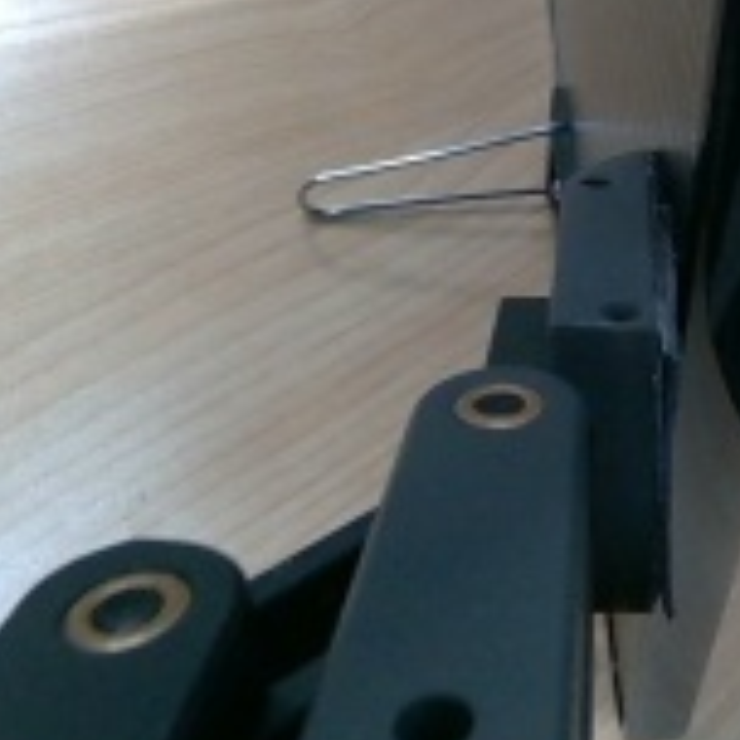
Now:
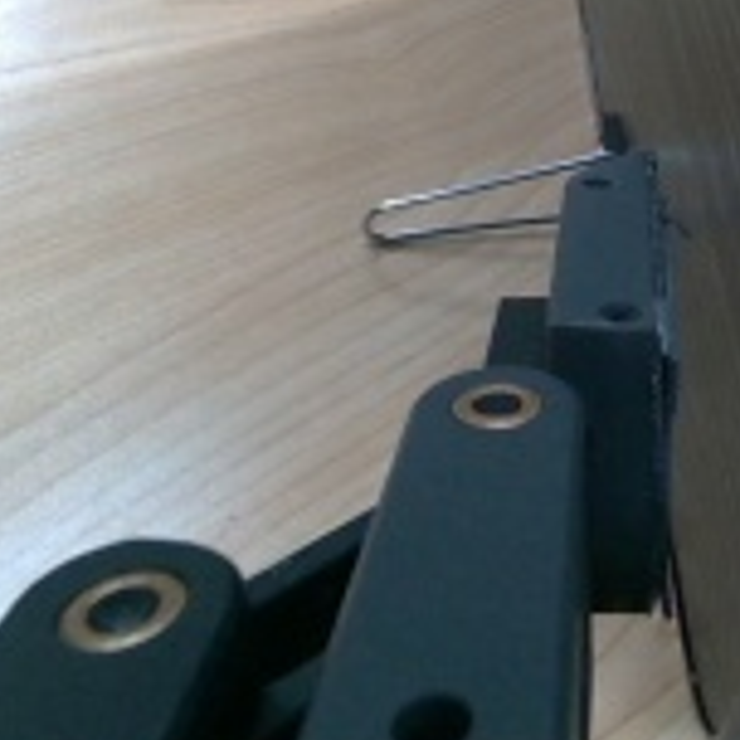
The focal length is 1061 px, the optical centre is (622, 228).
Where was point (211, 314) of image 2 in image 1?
[135, 288]
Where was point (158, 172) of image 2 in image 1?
[90, 144]
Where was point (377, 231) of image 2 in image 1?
[316, 205]
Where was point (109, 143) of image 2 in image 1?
[41, 114]
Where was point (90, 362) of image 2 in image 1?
[4, 336]
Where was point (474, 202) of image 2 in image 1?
[421, 176]
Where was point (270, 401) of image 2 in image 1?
[190, 378]
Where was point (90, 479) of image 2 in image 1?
out of view
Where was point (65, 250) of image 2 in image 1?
out of view
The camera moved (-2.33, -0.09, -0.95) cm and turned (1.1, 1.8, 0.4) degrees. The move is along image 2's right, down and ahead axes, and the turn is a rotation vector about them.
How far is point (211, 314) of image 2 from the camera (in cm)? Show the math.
Same point in image 1: (135, 288)
Lens distortion: small
With the camera's turn undone = (135, 288) rotated by (-1.1, -1.8, -0.4) degrees = (94, 313)
Shift in x = 94 − 211 = -117 px
Pixels from centre = 94 − 622 = -528 px
Depth = (focal length × move right − pixels from centre × move ahead) ÷ shift = (1061 × (-2.33) − (-528) × (-0.95)) ÷ (-117) = (-2472.13 − 501.6) ÷ (-117) = -2973.73 ÷ (-117) = 25.4 cm
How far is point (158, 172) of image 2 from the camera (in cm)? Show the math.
Same point in image 1: (90, 144)
Lens distortion: small
With the camera's turn undone = (90, 144) rotated by (-1.1, -1.8, -0.4) degrees = (48, 167)
Shift in x = 48 − 158 = -110 px
Pixels from centre = 48 − 622 = -574 px
Depth = (focal length × move right − pixels from centre × move ahead) ÷ shift = (1061 × (-2.33) − (-574) × (-0.95)) ÷ (-110) = (-2472.13 − 545.3) ÷ (-110) = -3017.43 ÷ (-110) = 27.4 cm
